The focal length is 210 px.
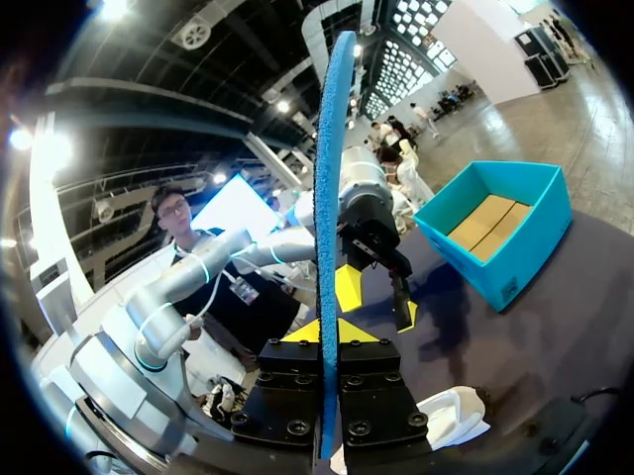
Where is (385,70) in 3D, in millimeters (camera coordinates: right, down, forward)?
(1961, -6188, 5369)

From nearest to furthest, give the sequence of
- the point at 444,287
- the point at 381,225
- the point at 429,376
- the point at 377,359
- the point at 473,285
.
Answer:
1. the point at 377,359
2. the point at 381,225
3. the point at 429,376
4. the point at 473,285
5. the point at 444,287

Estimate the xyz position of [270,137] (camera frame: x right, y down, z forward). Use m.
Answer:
(-2.213, -3.920, 6.751)

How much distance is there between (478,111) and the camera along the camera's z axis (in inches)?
147.76

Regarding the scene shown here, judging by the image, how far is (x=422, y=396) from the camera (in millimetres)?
286

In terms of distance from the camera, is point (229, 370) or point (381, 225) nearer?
point (381, 225)

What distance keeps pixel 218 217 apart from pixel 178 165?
482.7 centimetres

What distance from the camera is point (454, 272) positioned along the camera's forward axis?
1.586 feet

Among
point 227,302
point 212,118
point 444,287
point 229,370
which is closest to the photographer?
point 444,287

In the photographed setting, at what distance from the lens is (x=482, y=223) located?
0.505 meters

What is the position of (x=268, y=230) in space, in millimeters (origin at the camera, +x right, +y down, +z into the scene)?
(-573, -123, 1866)

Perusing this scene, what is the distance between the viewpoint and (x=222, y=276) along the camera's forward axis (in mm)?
840

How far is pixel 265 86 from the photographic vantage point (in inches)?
188.07

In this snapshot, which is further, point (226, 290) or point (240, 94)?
point (240, 94)

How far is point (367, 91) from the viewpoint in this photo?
6.153 m

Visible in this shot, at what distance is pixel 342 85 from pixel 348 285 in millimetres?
157

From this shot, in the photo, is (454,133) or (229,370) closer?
(229,370)

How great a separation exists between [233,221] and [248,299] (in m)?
1.129

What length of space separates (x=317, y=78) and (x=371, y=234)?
25.047 ft

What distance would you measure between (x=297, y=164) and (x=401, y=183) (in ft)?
19.585

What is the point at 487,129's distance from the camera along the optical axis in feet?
9.107

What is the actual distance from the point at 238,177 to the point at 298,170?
18.268 feet

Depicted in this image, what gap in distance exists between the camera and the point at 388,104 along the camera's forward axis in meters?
6.228
